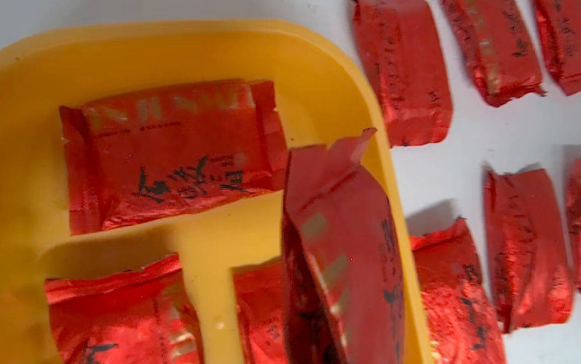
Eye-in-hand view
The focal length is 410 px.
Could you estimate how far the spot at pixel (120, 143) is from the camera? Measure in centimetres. 20.5cm
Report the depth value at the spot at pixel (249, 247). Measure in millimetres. 229mm
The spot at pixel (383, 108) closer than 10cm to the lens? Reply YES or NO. NO
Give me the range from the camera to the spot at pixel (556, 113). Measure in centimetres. 29.4cm
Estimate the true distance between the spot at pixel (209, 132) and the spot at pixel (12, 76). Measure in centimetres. 7.7cm
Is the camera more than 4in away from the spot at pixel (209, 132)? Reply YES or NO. YES
